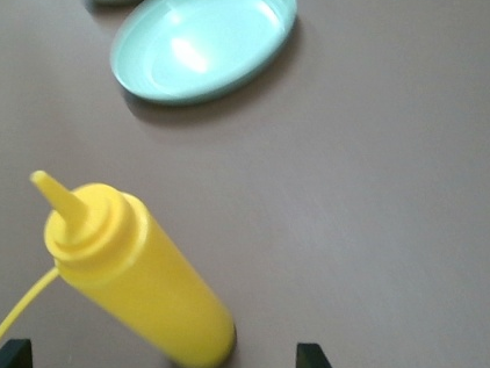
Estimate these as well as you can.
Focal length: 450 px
Splitting the photo down the middle, which half would be wrong to throw away if the yellow squeeze bottle seen at [106, 242] is needed, left or right? Answer: left
Which way should the camera turn, right or left, for the yellow squeeze bottle seen at [106, 242] to still be visible after whatever is at the centre of the current view has left the frame? Answer: left
